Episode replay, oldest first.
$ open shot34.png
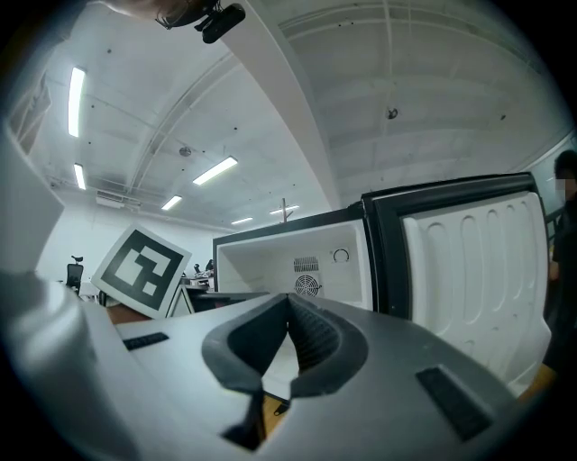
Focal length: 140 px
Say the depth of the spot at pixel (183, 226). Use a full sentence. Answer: Relative to the camera, the spot at pixel (183, 226) sits at a depth of 4.93 meters.
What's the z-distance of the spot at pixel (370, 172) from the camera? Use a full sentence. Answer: The spot at pixel (370, 172) is at a depth of 3.63 meters.
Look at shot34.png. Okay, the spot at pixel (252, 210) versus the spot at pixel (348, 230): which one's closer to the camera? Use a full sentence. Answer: Weighing the spot at pixel (252, 210) against the spot at pixel (348, 230) for camera distance, the nearer is the spot at pixel (348, 230).
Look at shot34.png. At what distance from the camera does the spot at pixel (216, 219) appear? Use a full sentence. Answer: The spot at pixel (216, 219) appears at a camera distance of 6.00 meters.
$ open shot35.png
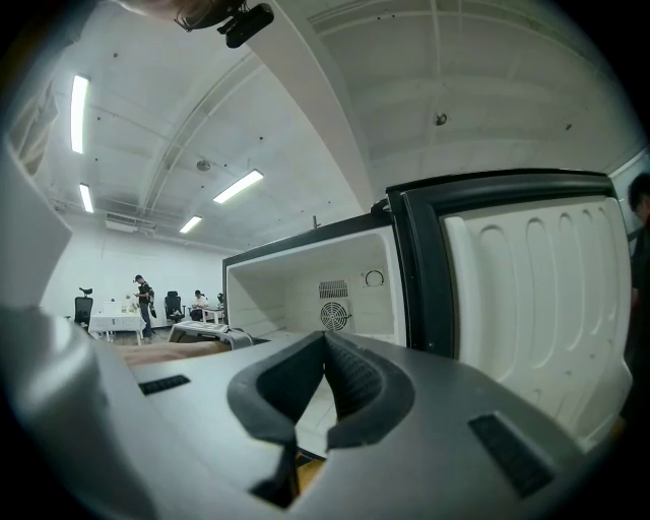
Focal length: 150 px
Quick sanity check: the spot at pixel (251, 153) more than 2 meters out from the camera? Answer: yes
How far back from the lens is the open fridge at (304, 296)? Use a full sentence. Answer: The camera sees the open fridge at (304, 296) at a depth of 0.46 meters.
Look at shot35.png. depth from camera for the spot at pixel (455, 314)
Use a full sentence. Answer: Along the camera's viewing axis, the spot at pixel (455, 314) is 0.10 meters out.
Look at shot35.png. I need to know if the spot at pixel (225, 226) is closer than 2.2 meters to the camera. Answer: no
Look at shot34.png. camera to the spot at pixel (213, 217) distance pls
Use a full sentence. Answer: The spot at pixel (213, 217) sits 5.89 meters from the camera.
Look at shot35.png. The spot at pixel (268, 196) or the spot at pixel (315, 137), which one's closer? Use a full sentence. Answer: Between the spot at pixel (315, 137) and the spot at pixel (268, 196), the one that comes first in depth is the spot at pixel (315, 137).
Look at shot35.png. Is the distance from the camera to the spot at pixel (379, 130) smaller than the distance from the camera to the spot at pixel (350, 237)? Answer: no
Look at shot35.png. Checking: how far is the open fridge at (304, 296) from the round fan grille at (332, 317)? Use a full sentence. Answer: The segment joining the open fridge at (304, 296) and the round fan grille at (332, 317) has a length of 0.11 meters.
